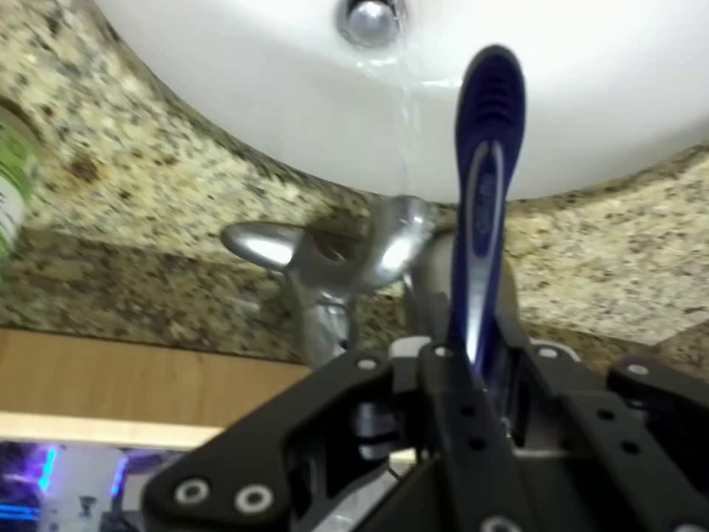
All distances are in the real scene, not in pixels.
Input: Report the point-to-point distance between the spot at pixel (270, 417) and the spot at pixel (193, 253). Roughly is fine. Say it as you would aloud.
Output: three hundred thirty-nine millimetres
Input: Depth to the spot at pixel (549, 428), please. Roughly is fine. Say it as you would aloud.
Output: one hundred ten millimetres
Input: What's the distance to the spot at pixel (228, 404) from the camera position? Roughly is fine. Say it as you would aloud.
Output: four hundred two millimetres
